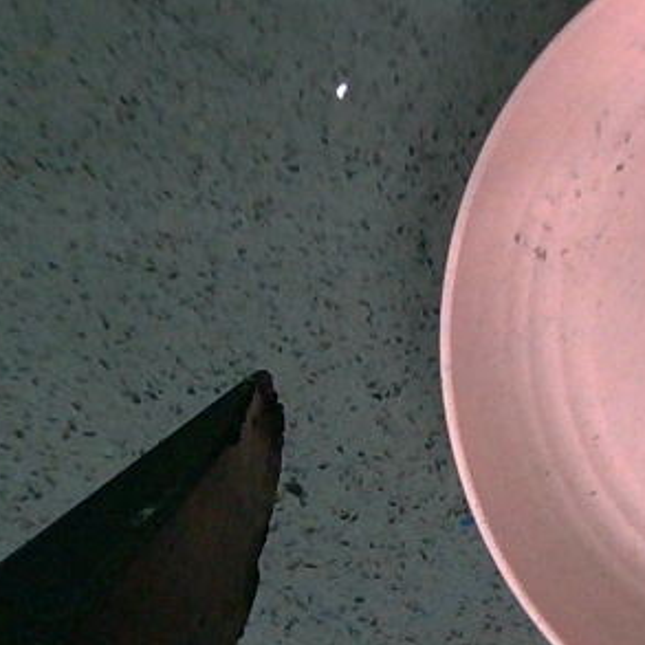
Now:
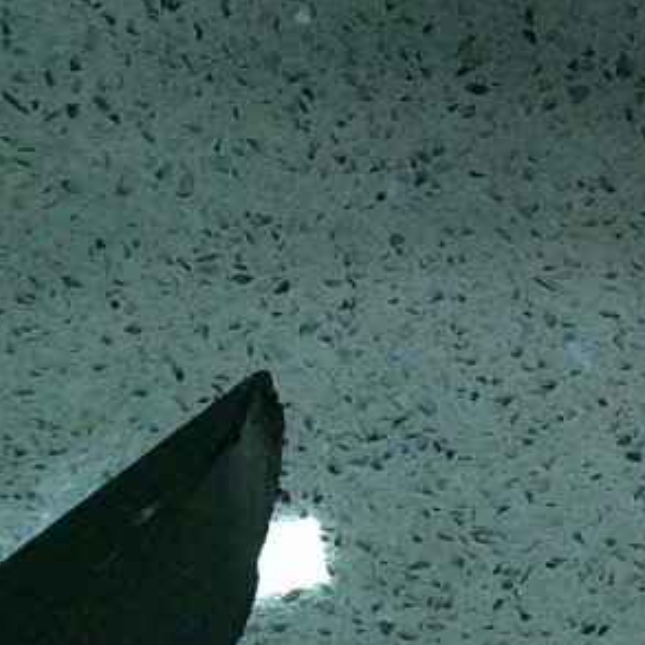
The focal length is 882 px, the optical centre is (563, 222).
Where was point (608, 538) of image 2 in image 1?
[355, 447]
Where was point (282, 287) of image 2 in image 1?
[168, 276]
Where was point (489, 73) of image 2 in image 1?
[297, 160]
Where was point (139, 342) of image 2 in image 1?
[80, 305]
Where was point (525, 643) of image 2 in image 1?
[299, 518]
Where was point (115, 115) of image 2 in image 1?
[86, 175]
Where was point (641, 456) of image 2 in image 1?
[378, 393]
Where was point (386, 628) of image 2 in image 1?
hidden
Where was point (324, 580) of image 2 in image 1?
hidden
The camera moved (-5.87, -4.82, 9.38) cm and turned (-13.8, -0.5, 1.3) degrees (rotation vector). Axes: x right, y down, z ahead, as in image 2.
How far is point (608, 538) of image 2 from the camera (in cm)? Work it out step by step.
Same point in image 1: (355, 447)
Lens distortion: small
Corrected for the turn = (355, 447) rotated by (13.8, 0.5, -1.3) degrees = (372, 234)
Parallax in y = 234 − 538 = -304 px
Pixels from centre = 234 − 222 = 12 px
Depth = (focal length × move down − pixels from centre × move ahead) ÷ parallax = (882 × (-4.82) − 12 × 9.38) ÷ (-304) = (-4251.24 − 112.56) ÷ (-304) = -4363.8 ÷ (-304) = 14.4 cm
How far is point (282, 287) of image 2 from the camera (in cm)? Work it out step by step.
Same point in image 1: (168, 276)
Lens distortion: small
Corrected for the turn = (168, 276) rotated by (13.8, 0.5, -1.3) degrees = (171, 71)
Parallax in y = 71 − 287 = -216 px
Pixels from centre = 71 − 222 = -151 px
Depth = (focal length × move down − pixels from centre × move ahead) ÷ parallax = (882 × (-4.82) − (-151) × 9.38) ÷ (-216) = (-4251.24 − (-1416.38)) ÷ (-216) = -2834.86 ÷ (-216) = 13.1 cm
